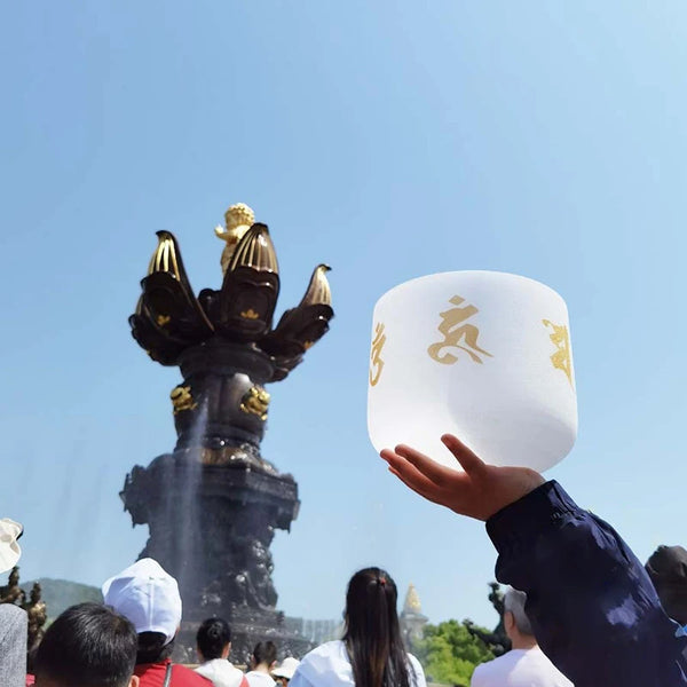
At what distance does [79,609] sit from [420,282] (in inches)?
55.0

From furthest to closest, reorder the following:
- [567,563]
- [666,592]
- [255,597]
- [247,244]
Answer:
[247,244] → [255,597] → [666,592] → [567,563]

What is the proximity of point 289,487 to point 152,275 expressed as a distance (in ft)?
14.4

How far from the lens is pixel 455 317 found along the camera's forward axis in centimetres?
141

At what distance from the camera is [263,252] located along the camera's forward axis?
43.5ft

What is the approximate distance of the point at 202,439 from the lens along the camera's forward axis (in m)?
12.1

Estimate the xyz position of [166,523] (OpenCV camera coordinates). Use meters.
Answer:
(-2.78, 2.84, 11.74)

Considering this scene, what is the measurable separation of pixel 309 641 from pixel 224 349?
16.2ft

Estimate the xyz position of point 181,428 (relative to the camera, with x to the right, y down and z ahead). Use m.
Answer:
(-2.72, 1.43, 12.52)

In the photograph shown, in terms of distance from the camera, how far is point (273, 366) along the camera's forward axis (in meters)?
13.6

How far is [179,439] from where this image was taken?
40.9 feet

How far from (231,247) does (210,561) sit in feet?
19.7

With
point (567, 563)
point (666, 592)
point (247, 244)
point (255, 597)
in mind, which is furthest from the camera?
point (247, 244)

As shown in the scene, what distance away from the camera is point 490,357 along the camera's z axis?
4.51 feet

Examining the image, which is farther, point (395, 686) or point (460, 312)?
point (395, 686)

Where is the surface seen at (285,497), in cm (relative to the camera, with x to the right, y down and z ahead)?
(-94, 251, 1214)

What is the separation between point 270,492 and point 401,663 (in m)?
9.55

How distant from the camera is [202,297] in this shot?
1334 cm

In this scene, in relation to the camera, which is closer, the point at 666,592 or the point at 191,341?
the point at 666,592

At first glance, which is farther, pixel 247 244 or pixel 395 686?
pixel 247 244

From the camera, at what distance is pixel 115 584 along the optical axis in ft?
9.13

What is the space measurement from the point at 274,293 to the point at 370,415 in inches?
461

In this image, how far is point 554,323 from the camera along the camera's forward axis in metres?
1.47
